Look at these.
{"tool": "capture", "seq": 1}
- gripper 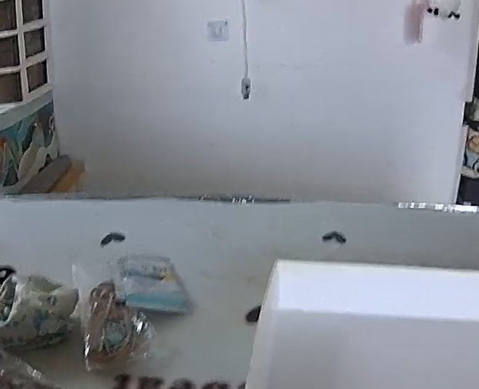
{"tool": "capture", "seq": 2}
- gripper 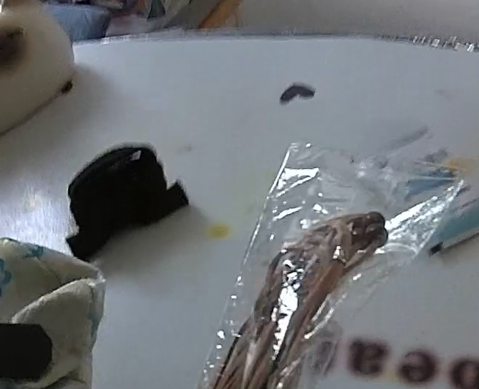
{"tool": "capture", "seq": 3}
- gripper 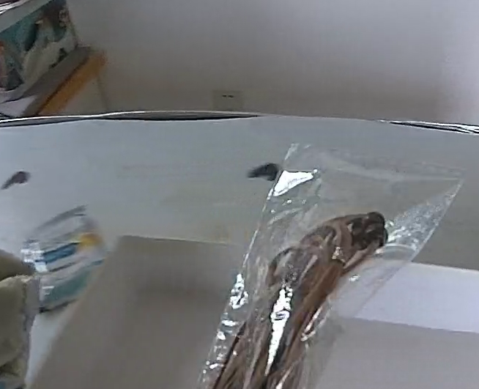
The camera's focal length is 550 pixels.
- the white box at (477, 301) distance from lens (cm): 29
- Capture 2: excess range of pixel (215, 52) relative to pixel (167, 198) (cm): 17
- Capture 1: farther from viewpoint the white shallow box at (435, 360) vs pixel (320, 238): pixel (320, 238)
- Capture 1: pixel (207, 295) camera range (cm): 52
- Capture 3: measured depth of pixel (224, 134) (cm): 53
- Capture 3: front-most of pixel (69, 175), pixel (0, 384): pixel (0, 384)
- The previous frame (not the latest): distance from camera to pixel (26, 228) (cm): 38
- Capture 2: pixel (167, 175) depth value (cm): 39
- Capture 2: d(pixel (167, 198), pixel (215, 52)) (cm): 23
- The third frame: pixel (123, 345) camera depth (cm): 34
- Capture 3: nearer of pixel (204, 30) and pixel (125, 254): pixel (125, 254)
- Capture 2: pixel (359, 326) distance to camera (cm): 27
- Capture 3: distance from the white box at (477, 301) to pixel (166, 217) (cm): 25
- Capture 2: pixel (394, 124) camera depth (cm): 39
